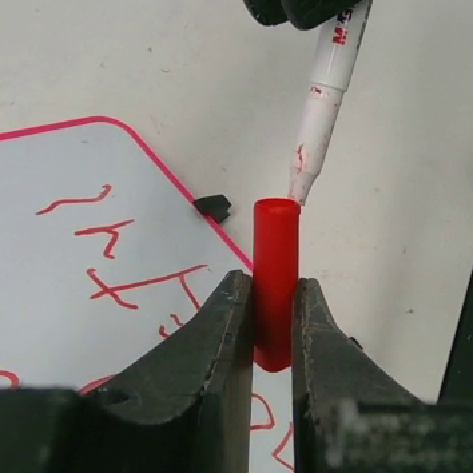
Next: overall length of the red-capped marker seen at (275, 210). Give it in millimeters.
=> 40 millimetres
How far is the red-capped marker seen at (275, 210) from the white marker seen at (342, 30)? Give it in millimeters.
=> 42 millimetres
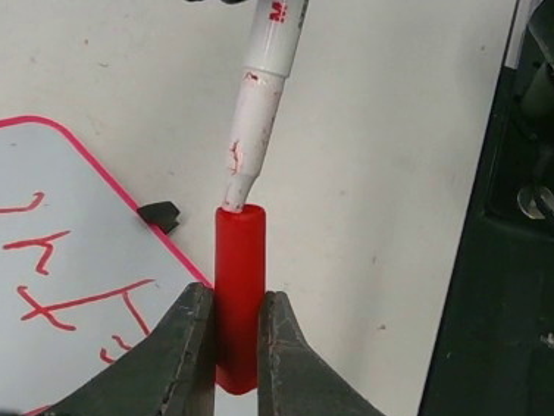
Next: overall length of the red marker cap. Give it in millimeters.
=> 39 millimetres
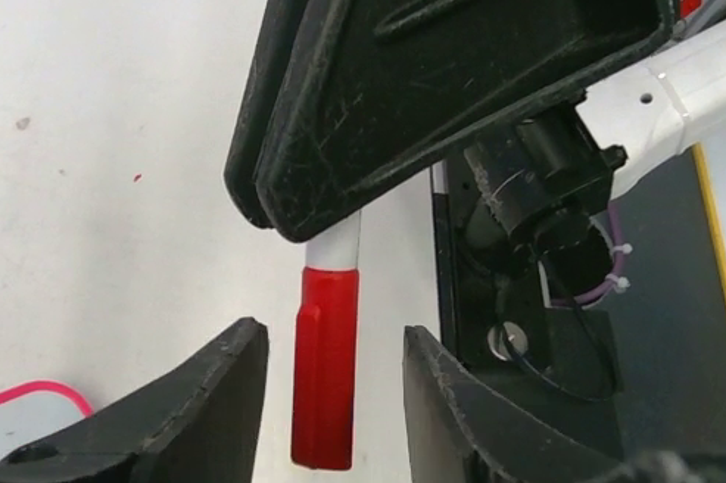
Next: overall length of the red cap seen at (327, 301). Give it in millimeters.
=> 38 millimetres
